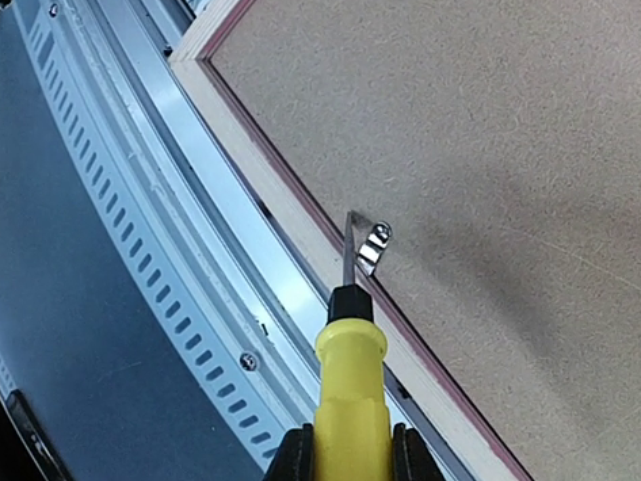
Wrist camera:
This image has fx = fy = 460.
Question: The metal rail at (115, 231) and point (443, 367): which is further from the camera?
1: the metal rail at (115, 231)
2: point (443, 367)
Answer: 1

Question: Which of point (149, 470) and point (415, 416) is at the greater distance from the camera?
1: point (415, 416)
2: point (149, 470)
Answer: 2

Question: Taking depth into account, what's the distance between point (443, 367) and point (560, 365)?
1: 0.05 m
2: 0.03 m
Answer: 1

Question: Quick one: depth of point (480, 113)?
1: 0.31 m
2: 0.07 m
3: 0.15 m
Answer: 3

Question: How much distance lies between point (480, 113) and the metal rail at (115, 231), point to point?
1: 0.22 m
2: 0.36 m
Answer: 1

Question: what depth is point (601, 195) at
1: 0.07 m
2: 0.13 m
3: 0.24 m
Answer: 2

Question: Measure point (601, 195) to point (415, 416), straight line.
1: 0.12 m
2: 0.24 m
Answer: 1

